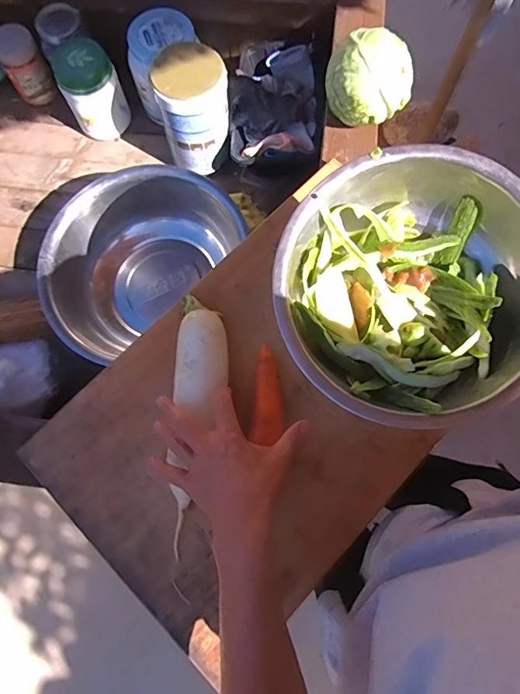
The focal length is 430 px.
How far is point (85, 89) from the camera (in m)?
0.779
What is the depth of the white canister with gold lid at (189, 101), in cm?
77.3
